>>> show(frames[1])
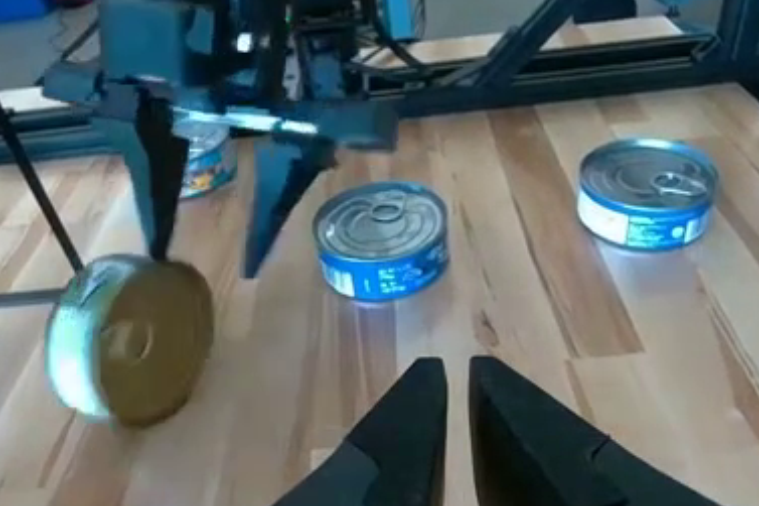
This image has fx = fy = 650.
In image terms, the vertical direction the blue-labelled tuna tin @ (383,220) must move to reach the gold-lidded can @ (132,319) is down.
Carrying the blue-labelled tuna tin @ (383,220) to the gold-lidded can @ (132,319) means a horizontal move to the left in the frame.
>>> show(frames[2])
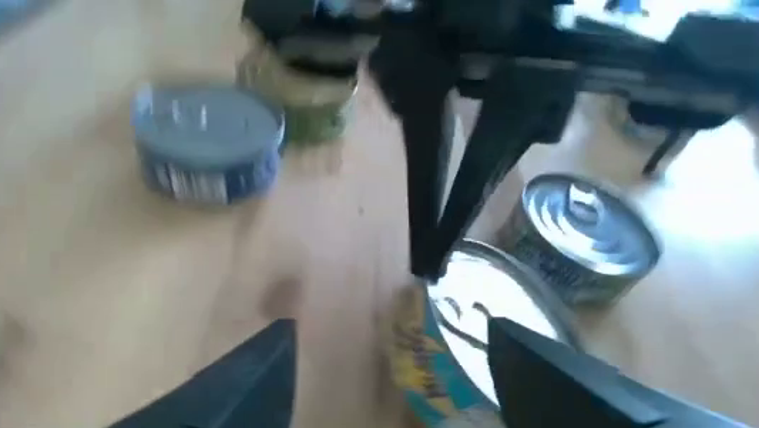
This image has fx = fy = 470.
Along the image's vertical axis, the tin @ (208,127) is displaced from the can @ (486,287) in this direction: up.
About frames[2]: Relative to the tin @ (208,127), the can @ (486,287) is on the right in the image.
